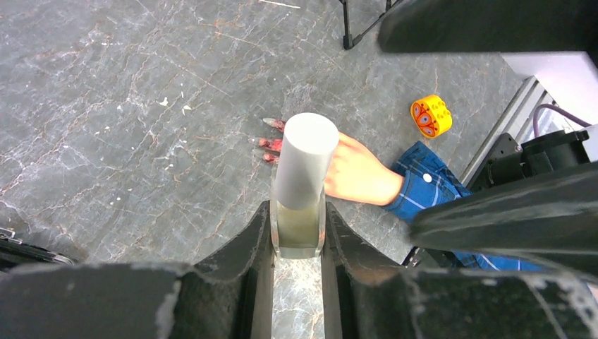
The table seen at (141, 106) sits 34 cm from the camera.
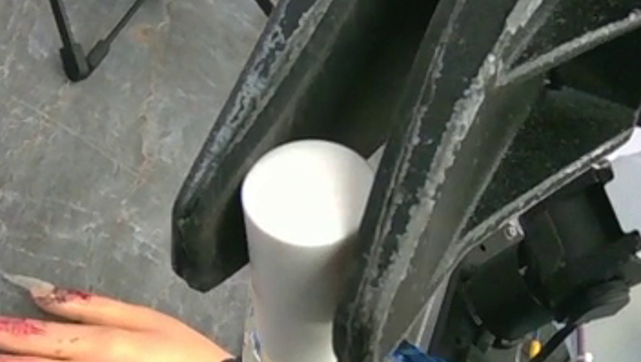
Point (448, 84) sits 8 cm from the camera.
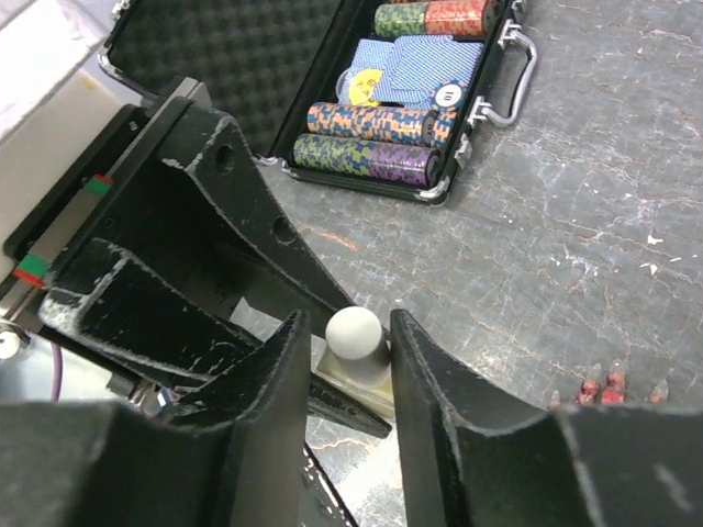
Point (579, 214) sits 42 cm from the camera.
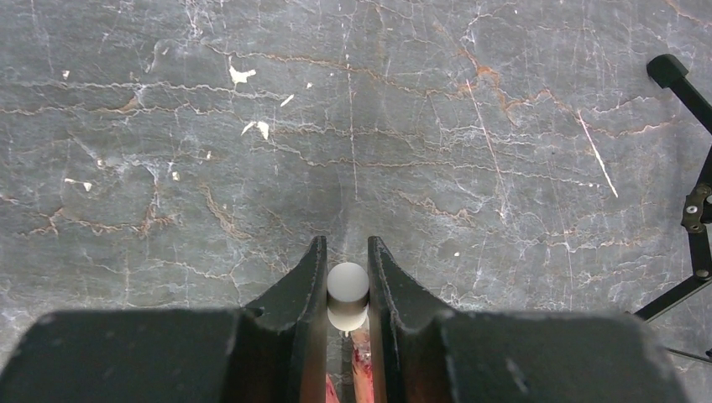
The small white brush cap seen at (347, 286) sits 12 cm from the camera.
